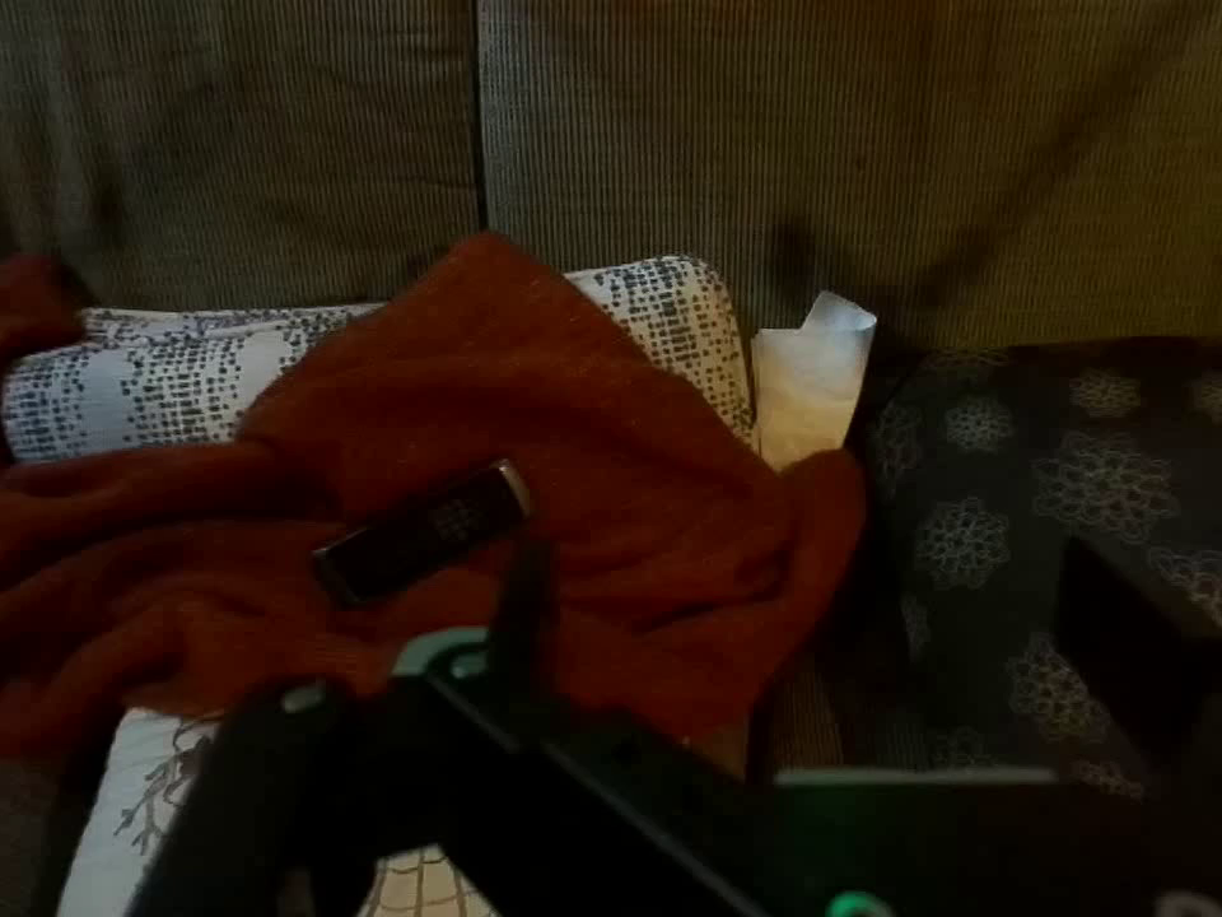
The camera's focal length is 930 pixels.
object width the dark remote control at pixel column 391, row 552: 5.1 cm
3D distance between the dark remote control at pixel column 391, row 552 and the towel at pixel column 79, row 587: 21.4 cm
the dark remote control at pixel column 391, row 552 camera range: 65.9 cm
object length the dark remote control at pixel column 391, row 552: 15.6 cm
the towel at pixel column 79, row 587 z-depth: 64.6 cm
